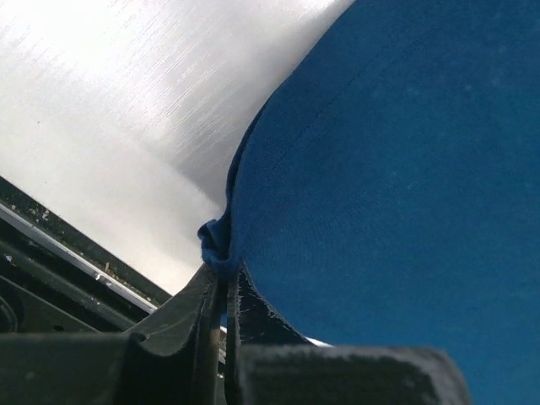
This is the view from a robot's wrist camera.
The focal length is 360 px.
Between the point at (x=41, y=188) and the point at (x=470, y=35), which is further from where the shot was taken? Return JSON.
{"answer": "point at (x=41, y=188)"}
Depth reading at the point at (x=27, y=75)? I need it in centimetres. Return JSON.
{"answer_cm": 12.6}
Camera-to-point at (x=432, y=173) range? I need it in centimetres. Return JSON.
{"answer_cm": 14.5}
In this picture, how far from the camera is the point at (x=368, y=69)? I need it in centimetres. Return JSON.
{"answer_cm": 11.9}
